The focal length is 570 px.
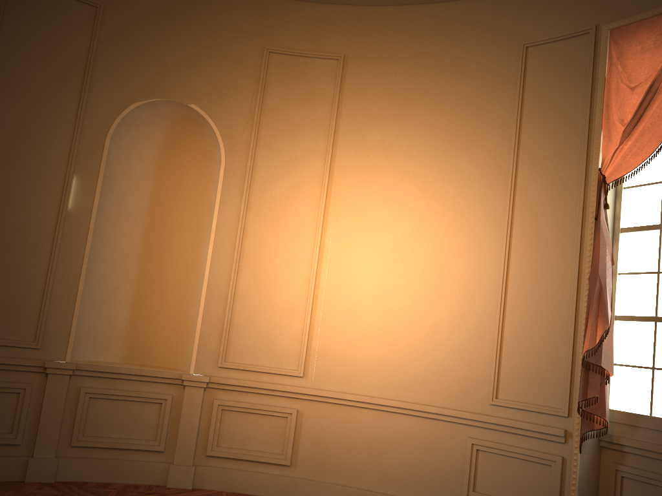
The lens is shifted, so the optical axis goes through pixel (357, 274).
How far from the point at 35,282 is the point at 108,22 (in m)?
2.20

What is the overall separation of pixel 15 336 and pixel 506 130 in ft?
13.3

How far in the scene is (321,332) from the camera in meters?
4.74

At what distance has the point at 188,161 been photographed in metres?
5.25

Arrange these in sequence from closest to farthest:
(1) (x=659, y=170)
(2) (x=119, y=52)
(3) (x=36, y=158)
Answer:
(1) (x=659, y=170), (3) (x=36, y=158), (2) (x=119, y=52)

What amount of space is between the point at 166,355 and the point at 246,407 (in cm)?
93

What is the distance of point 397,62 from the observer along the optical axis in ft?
16.2

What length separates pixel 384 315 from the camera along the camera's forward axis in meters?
4.64

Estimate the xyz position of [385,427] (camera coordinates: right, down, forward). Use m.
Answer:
(0.22, 1.21, 4.50)

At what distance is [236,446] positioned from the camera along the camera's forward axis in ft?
15.3

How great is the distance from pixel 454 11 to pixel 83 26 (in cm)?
304

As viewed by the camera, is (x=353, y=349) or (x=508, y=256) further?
(x=353, y=349)

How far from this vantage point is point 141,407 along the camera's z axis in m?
4.59

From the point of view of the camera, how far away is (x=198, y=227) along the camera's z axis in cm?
512

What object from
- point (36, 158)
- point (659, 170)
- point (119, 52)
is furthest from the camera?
point (119, 52)

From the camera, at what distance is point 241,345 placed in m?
4.76

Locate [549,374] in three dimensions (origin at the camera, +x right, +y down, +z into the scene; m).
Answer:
(1.33, 0.69, 3.98)

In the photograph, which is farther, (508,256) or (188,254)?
(188,254)

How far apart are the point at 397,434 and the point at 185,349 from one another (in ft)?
6.39

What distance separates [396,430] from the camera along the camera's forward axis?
4.47 meters

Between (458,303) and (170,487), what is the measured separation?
268 cm

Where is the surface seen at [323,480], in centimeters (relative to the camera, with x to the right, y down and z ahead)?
(-27, 164, 457)

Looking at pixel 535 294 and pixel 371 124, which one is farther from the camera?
pixel 371 124
